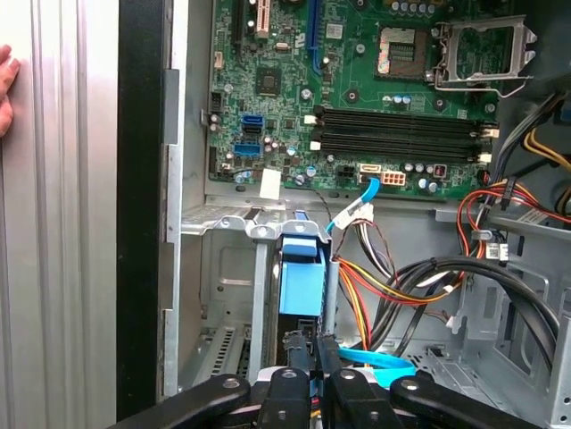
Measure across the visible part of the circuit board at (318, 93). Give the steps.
True size ≈ 24.7 cm
Edge pixels: (210, 89), (496, 100)
Size in the image = sqrt((496 - 210)^2 + (100 - 89)^2) = 286 px
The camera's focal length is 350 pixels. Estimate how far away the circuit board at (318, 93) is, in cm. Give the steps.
Depth = focal length * true size / size in the image = 350 * 24.7 / 286 = 30.2 cm
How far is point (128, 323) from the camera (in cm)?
16.2
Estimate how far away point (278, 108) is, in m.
0.304
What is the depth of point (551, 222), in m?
0.284
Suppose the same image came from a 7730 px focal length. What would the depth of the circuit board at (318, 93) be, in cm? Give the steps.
Depth = focal length * true size / size in the image = 7730 * 24.7 / 286 = 667.6 cm
